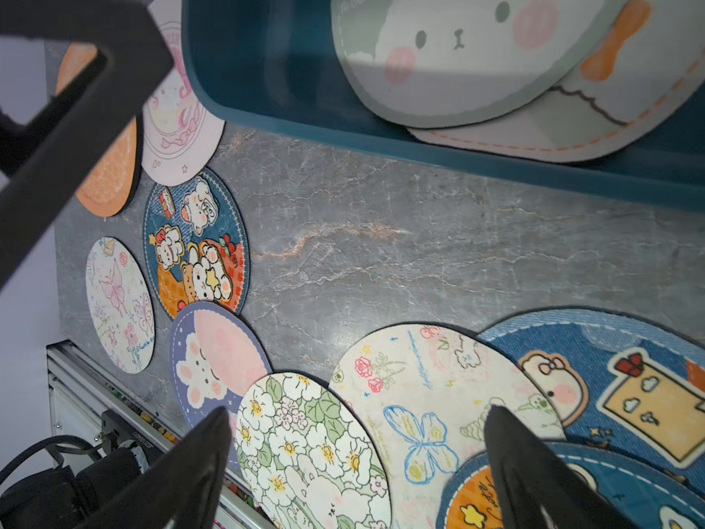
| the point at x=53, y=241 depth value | 49.7 cm |
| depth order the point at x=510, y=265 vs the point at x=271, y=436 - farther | the point at x=271, y=436 |
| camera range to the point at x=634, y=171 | 14.8 cm |
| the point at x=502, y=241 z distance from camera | 18.4 cm |
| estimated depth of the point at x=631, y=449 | 16.8 cm |
